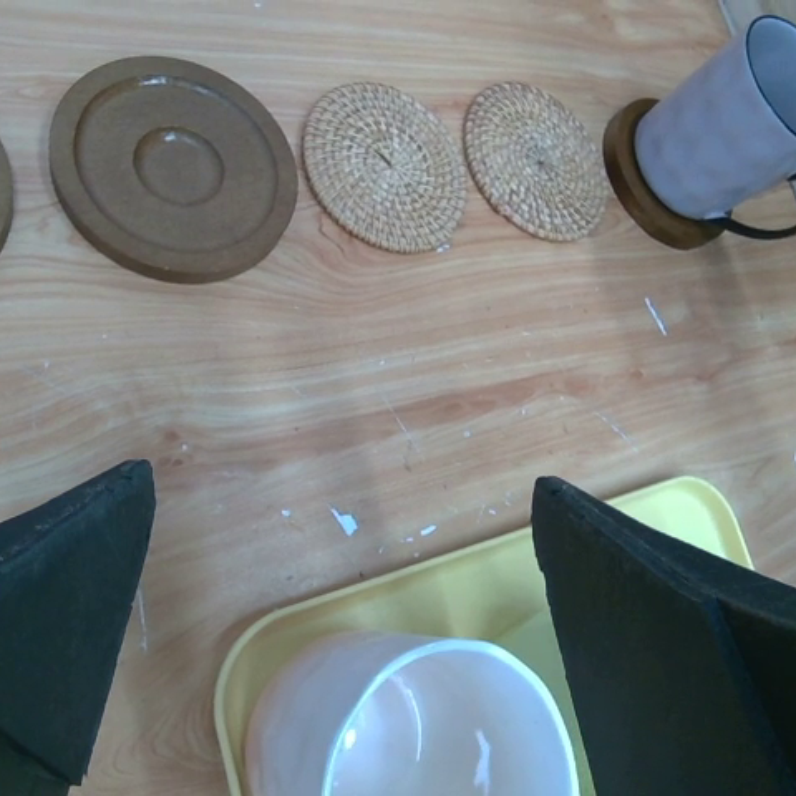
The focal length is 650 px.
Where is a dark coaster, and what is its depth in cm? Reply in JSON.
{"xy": [173, 166], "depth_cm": 29.1}
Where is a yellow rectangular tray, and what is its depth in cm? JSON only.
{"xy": [483, 589], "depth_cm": 30.4}
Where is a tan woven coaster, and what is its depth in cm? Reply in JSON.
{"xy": [383, 161], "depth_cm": 34.3}
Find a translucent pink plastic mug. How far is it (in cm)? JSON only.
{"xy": [752, 123], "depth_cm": 35.3}
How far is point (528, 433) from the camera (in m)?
0.342
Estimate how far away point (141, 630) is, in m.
0.245
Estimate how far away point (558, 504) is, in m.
0.131
